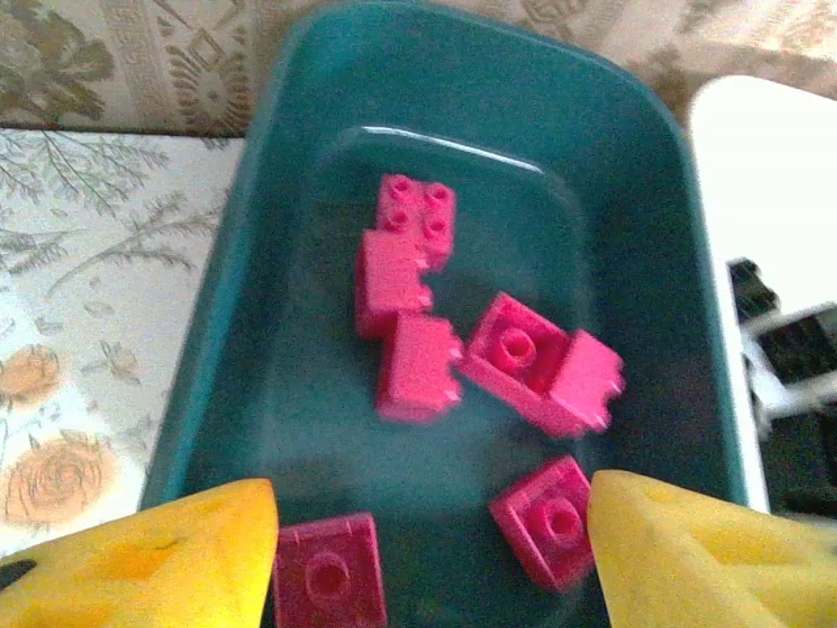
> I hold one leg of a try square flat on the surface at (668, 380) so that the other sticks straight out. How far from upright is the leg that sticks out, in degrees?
83
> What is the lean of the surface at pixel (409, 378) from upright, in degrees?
89
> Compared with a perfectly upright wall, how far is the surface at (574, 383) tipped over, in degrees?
89
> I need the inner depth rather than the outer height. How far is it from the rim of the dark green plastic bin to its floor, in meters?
0.063
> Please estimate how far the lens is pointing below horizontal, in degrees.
64
